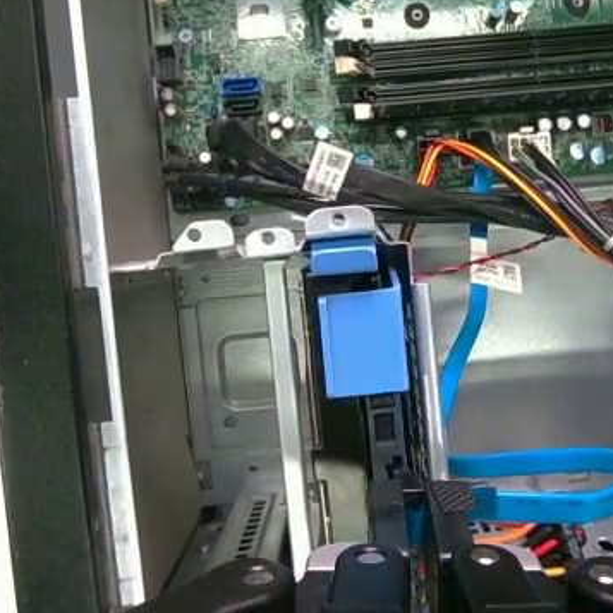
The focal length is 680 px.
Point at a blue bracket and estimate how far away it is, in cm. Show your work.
Pixel: (363, 323)
Opposite edges: (350, 236), (371, 393)
Span in pixels = √((371 − 350)² + (393 − 236)²) = 158 px
Actual span ≈ 4.0 cm
Depth = focal length × actual span / span in pixels = 680 × 4.0 / 158 = 17.2 cm
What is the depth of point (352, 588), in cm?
10.3
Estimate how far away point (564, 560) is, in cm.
18.0
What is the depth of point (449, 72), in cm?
30.7
